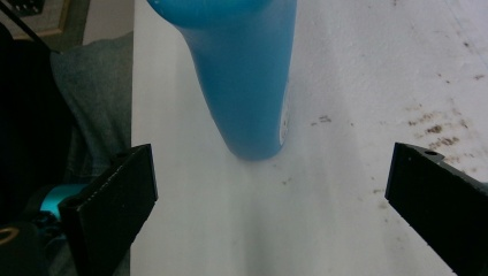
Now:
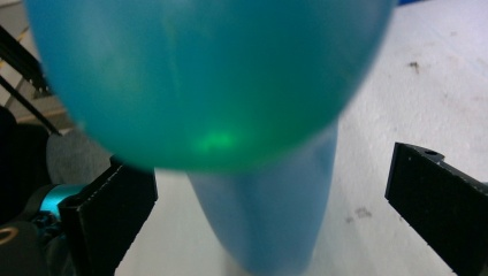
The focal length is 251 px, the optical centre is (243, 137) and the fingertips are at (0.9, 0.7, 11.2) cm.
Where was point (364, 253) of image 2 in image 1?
[320, 147]
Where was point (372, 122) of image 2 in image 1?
[345, 48]
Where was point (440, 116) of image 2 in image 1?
[402, 45]
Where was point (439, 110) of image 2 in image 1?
[403, 40]
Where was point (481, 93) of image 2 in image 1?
[442, 27]
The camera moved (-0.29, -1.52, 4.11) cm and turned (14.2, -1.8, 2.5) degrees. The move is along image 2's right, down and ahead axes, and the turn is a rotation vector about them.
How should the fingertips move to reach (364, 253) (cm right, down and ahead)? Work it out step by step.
Match in image 1: (320, 147)
Lens distortion: small
Without the rotation = (320, 147) rotated by (-14.2, 1.8, -2.5) degrees = (334, 208)
Disparity in y = 208 - 253 = -45 px
Pixels from centre = 208 - 137 = 71 px
Depth = (focal length * move down - pixels from centre * move ahead) / disparity = (251 * (-1.52) - 71 * 4.11) / (-45) = (-381.52 - 291.81) / (-45) = -673.33 / (-45) = 15.0 cm
Right of the camera = (x - centre x) * depth / focal length = (364 - 243) * 15.0 / 251 = 7.2 cm
Down from the camera = (y - centre y) * depth / focal length = (253 - 137) * 15.0 / 251 = 6.9 cm
Offset = (right, down, depth) - fingertips = (7.2, 6.9, 15.0) - (0.9, 0.7, 11.2) = (6.3, 6.2, 3.8) cm
Is that point where the fingertips would close? no
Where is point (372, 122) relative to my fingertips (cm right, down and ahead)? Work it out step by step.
Match in image 1: (345, 48)
Lens distortion: small
Without the rotation = (345, 48) rotated by (-14.2, 1.8, -2.5) degrees = (346, 109)
Disparity in x = 346 - 372 = -26 px
Pixels from centre = 346 - 243 = 103 px
Depth = (focal length * move right - pixels from centre * move ahead) / disparity = (251 * (-0.29) - 103 * 4.11) / (-26) = (-72.79 - 423.33) / (-26) = -496.12 / (-26) = 19.1 cm
Right of the camera = (x - centre x) * depth / focal length = (372 - 243) * 19.1 / 251 = 9.8 cm
Down from the camera = (y - centre y) * depth / focal length = (122 - 137) * 19.1 / 251 = -1.1 cm
Offset = (right, down, depth) - fingertips = (9.8, -1.1, 19.1) - (0.9, 0.7, 11.2) = (8.9, -1.8, 7.9) cm
Is that point where the fingertips would close? no
